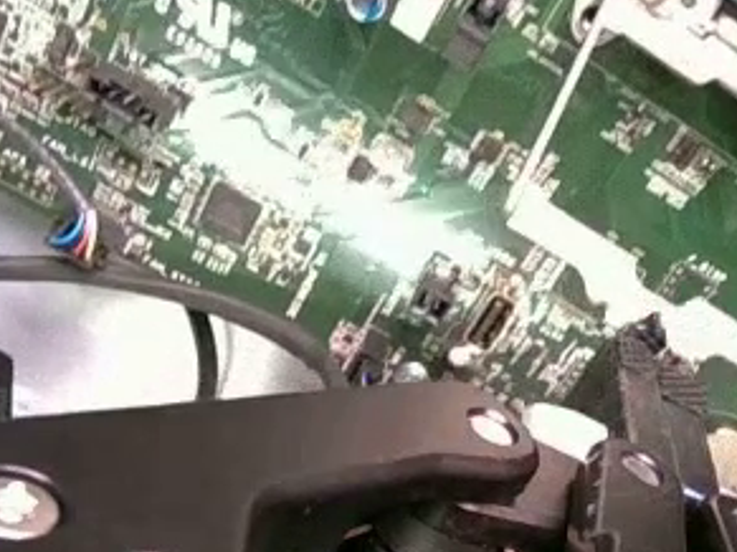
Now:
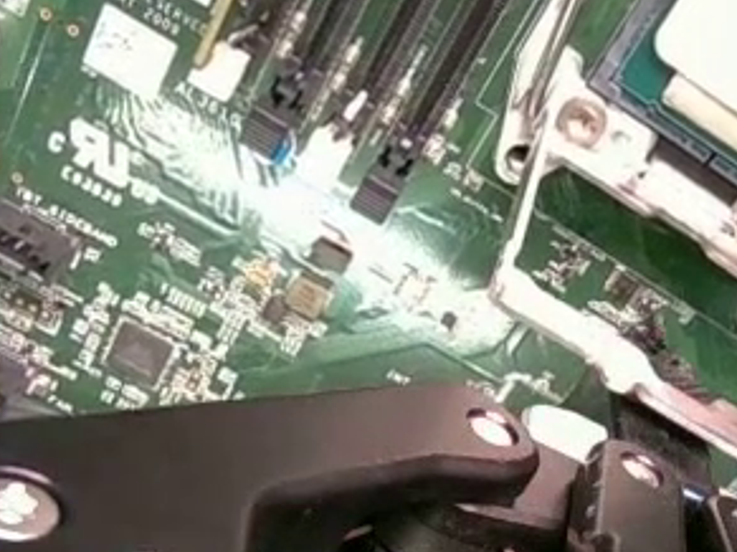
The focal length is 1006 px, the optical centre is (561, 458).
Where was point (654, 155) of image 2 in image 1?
[721, 14]
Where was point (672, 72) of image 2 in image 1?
out of view
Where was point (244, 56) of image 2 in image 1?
out of view
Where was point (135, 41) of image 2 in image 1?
out of view
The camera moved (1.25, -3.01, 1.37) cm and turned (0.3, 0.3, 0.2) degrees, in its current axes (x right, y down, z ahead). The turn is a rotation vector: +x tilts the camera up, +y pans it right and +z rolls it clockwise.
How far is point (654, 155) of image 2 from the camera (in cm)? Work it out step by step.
In image 1: (721, 14)
Lens distortion: small
Without the rotation = (721, 14) rotated by (-0.3, -0.3, -0.2) degrees = (714, 20)
Parallax in y = 20 − 155 = -135 px
Pixels from centre = 20 − 458 = -438 px
Depth = (focal length × move down − pixels from centre × move ahead) / parallax = (1006 × (-3.01) − (-438) × 1.37) / (-135) = (-3028.06 − (-600.06)) / (-135) = -2428 / (-135) = 18.0 cm
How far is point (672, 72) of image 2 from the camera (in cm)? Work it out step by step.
In image 1: out of view, so can't triangulate
Depth by eye ≈ 16.9 cm
